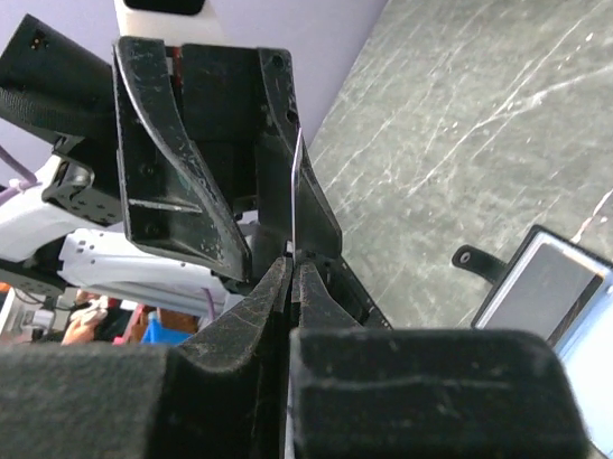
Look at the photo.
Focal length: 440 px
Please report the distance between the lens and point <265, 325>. 9.0 cm.
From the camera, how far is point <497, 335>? 3.4 cm.
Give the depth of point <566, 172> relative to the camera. 34.7 cm.
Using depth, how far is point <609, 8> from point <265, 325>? 42.8 cm.
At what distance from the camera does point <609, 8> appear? 35.7 cm.
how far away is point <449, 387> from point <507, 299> 35.3 cm.
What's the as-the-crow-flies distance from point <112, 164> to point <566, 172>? 35.1 cm.
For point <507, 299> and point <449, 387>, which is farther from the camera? Point <507, 299>.
